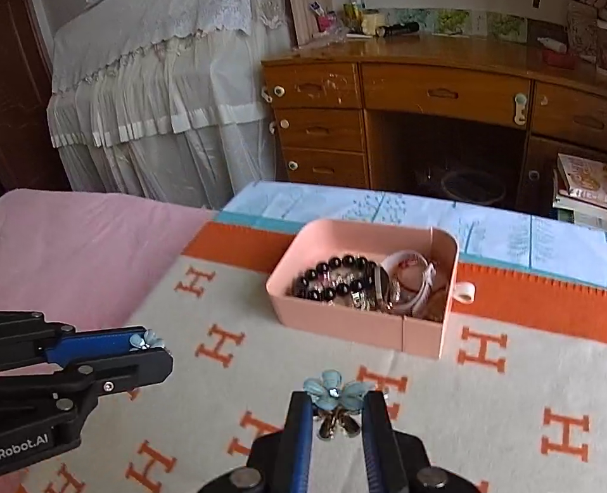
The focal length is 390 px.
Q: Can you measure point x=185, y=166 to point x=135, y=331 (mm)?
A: 1455 mm
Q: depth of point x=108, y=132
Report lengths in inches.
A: 62.7 in
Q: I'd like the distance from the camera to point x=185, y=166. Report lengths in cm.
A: 153.9 cm
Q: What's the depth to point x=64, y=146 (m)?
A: 1.951 m
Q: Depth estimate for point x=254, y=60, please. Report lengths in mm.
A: 1298 mm
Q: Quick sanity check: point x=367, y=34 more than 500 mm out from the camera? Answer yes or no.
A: yes
